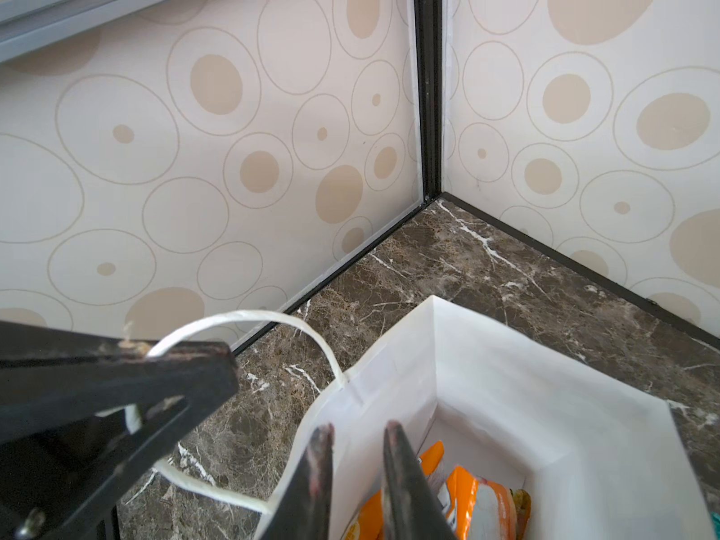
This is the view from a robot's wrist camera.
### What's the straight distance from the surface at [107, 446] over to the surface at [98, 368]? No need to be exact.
Roughly 39 mm.

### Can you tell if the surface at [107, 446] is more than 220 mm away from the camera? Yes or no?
No.

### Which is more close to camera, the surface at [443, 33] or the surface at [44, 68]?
The surface at [44, 68].

